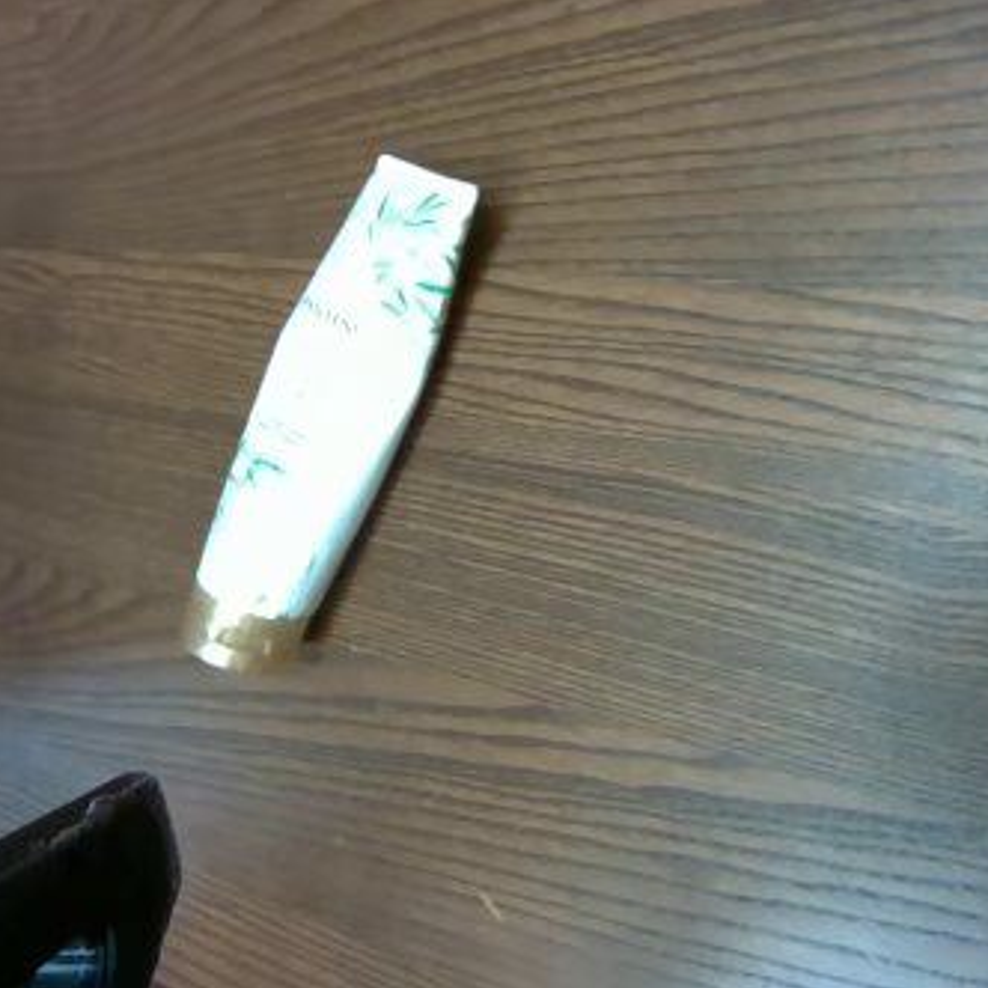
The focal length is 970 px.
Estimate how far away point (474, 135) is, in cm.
38.6
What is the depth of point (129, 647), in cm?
47.0
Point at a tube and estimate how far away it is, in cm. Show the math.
Pixel: (355, 349)
Edge pixels: (232, 669), (424, 172)
Size in pixels = √((424 - 232)² + (669 - 172)²) = 533 px
True size ≈ 21.0 cm
Distance from the camera = focal length × true size / size in pixels = 970 × 21.0 / 533 = 38.2 cm
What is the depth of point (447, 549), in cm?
39.0
